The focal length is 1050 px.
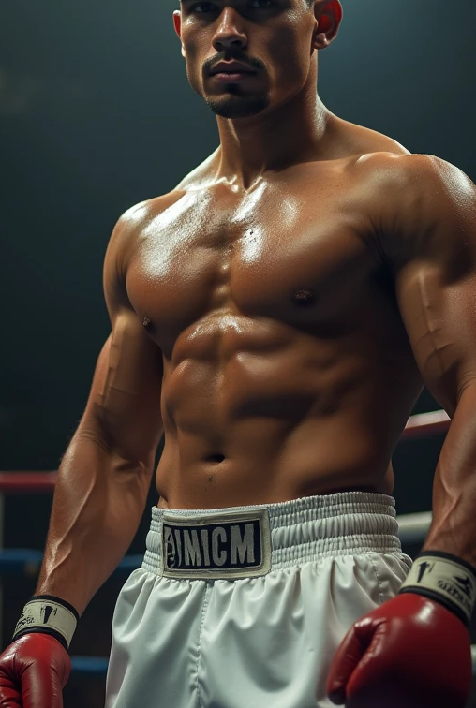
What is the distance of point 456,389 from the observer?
1184mm

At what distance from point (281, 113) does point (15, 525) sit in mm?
5583

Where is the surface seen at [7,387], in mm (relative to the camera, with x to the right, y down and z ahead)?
(-1371, 198, 6269)

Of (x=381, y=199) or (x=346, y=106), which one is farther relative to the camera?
(x=346, y=106)

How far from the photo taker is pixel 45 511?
6.66 meters

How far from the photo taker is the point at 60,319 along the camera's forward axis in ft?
20.2

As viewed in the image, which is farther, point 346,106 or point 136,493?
point 346,106

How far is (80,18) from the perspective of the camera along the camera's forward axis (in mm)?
5203

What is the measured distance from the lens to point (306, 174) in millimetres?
1399

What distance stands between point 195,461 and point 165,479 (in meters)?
0.08

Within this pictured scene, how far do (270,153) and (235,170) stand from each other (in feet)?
0.23

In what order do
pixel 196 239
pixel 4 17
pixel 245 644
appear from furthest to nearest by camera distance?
pixel 4 17 > pixel 196 239 > pixel 245 644

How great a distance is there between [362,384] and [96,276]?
15.9 ft

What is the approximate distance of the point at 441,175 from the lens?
4.09ft

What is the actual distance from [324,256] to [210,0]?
0.40 metres

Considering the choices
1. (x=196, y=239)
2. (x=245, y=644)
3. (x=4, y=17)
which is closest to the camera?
(x=245, y=644)

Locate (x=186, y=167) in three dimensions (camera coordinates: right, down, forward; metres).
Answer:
(-0.28, -1.02, 5.69)

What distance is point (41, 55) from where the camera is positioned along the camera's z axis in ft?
17.3

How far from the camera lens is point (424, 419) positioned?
1.88m

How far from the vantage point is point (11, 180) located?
5.58m

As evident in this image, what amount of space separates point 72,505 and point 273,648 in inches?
16.3

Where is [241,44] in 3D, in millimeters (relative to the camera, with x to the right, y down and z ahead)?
(4, -400, 1348)
